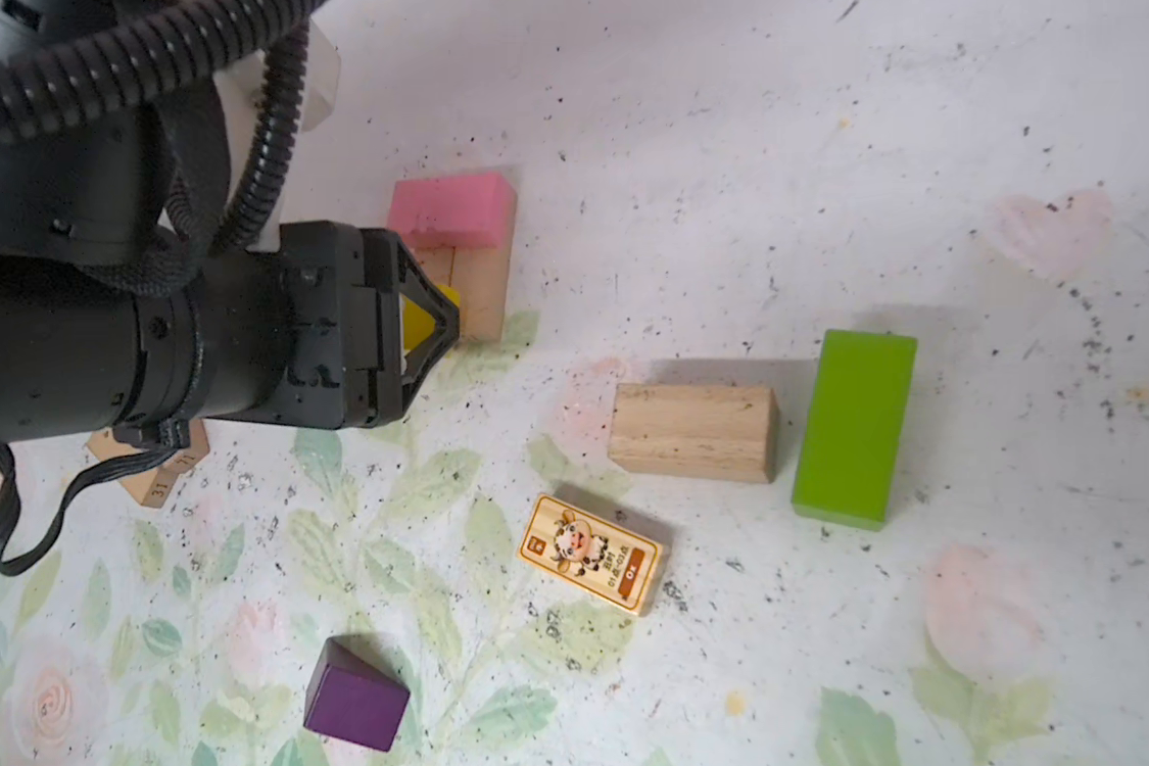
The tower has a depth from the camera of 34 centimeters.
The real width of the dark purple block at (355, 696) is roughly 4 centimeters.
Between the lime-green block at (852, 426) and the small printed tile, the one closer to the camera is the lime-green block.
